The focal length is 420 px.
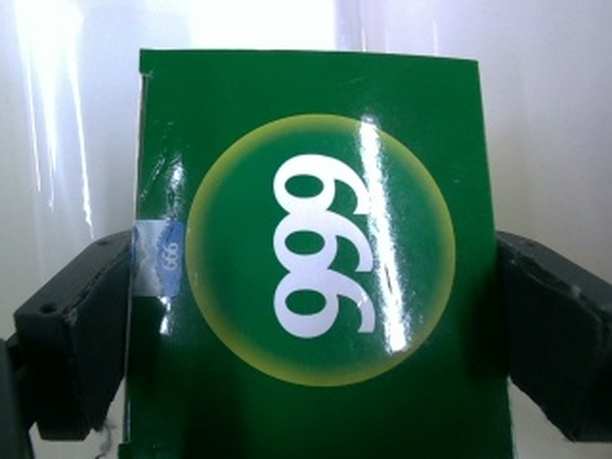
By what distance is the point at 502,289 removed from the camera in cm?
8.9

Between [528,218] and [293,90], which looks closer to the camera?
[293,90]

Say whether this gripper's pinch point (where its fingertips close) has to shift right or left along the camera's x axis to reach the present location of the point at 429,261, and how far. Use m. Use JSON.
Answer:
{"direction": "right", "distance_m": 0.025}

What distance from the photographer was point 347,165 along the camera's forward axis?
8.9 centimetres

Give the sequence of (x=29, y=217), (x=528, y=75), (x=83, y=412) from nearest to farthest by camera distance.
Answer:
(x=83, y=412) < (x=29, y=217) < (x=528, y=75)

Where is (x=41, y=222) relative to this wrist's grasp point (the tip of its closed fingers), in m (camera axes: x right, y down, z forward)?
(-0.113, -0.009, 0.055)

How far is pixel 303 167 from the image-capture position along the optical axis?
0.088m

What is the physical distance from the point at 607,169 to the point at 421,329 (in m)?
0.231

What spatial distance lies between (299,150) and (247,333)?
1.54 inches

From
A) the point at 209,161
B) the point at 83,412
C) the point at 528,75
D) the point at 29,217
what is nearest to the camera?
the point at 83,412

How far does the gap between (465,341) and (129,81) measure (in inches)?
6.55

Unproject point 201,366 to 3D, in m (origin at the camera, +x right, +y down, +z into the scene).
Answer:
(-0.020, 0.027, 0.080)

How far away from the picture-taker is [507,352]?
0.287 ft

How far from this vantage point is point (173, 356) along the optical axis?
80 millimetres

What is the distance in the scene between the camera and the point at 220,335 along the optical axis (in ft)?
0.266

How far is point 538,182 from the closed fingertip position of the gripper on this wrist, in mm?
182

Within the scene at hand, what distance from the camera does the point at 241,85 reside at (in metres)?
0.089

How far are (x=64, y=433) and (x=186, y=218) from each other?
43 mm

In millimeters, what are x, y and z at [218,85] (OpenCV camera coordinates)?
(-19, -31, 88)

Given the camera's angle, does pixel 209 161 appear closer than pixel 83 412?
No

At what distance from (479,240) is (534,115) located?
18.4 cm

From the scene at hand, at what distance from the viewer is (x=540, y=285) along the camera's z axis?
0.078 meters

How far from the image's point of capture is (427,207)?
3.51 inches

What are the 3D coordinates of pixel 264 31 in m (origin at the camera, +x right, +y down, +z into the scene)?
(-0.019, -0.093, 0.193)

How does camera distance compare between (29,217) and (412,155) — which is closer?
(412,155)

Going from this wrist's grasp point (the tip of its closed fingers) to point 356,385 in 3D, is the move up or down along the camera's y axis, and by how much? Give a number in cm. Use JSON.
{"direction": "down", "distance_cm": 2.4}

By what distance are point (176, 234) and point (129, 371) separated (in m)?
0.028
